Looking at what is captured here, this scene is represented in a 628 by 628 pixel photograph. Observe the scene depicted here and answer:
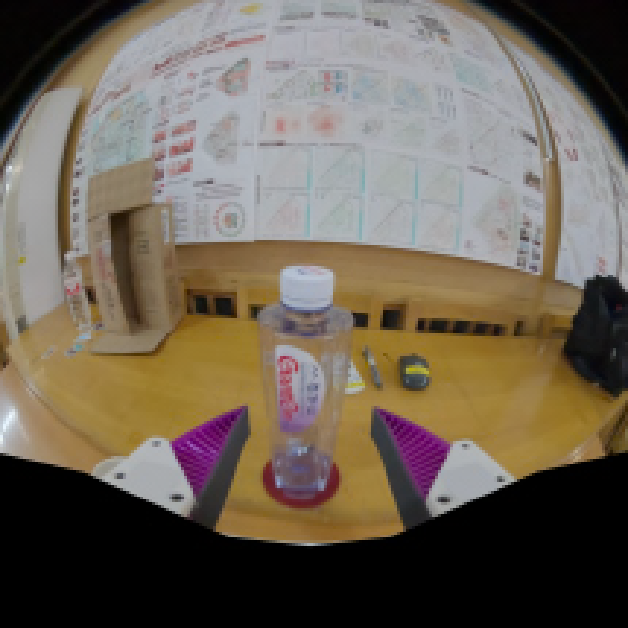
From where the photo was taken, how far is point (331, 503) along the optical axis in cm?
21.9

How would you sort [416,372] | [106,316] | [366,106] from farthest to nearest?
[106,316] → [366,106] → [416,372]

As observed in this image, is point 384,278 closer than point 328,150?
No

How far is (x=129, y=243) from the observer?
464 millimetres

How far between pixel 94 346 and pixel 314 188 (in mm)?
646

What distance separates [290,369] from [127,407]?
13.77 inches

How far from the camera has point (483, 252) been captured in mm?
537

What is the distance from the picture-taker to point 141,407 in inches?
12.47

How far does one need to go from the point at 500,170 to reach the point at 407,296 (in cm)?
45.2

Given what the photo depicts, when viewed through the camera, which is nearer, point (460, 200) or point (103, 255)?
point (103, 255)

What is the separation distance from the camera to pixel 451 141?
440 millimetres

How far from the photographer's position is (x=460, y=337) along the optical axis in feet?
1.908

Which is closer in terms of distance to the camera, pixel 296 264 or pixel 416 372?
pixel 416 372

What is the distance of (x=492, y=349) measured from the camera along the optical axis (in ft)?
1.712

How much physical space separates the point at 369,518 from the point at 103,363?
556mm

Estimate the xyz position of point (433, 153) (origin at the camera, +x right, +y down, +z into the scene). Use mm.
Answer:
(283, -378, 462)

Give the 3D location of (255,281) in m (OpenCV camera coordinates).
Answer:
(-0.150, -0.083, 0.642)

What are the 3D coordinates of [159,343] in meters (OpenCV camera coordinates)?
(-0.347, 0.065, 0.496)

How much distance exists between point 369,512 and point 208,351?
0.414 m

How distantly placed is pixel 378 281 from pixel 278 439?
1.648ft

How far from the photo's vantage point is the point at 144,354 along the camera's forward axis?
1.473 ft

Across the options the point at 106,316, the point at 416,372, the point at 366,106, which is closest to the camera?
the point at 416,372

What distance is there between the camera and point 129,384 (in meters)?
0.360
